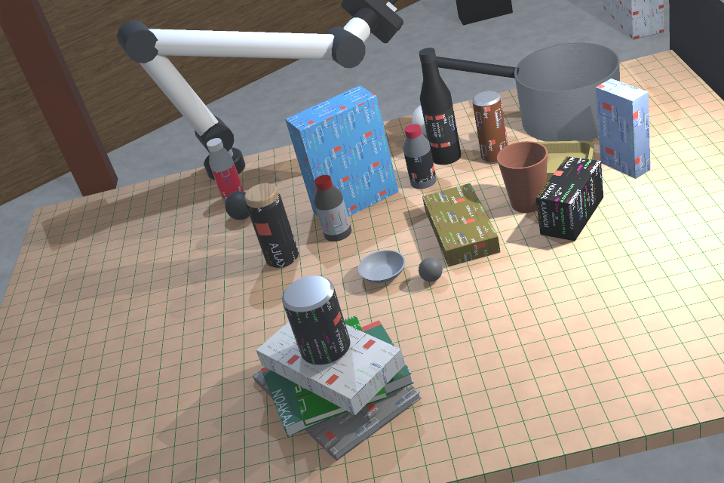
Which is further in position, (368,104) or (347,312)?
(368,104)

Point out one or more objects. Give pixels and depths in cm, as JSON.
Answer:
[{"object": "box", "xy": [338, 376], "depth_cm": 123.3}, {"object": "ball", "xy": [430, 269], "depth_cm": 145.1}]

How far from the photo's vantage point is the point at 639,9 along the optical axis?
3690 millimetres

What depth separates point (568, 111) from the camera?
1.68 metres

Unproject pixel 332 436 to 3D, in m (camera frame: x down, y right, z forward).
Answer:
(0.271, -0.041, 1.235)

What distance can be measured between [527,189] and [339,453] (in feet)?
1.93

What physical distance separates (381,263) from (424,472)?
457 millimetres

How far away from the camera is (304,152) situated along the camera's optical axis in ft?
5.20

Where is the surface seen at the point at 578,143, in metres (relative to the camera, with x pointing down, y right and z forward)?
(-0.185, 0.406, 1.670)

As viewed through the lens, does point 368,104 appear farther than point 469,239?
Yes

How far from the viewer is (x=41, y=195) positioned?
3798 millimetres

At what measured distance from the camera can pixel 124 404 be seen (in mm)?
1400

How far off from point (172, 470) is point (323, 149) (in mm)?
620

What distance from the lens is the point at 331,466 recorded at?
1210 mm

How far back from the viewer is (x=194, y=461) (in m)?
1.27

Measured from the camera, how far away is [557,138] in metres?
1.72

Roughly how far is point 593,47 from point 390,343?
82.0cm

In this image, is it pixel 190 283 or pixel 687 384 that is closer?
pixel 687 384
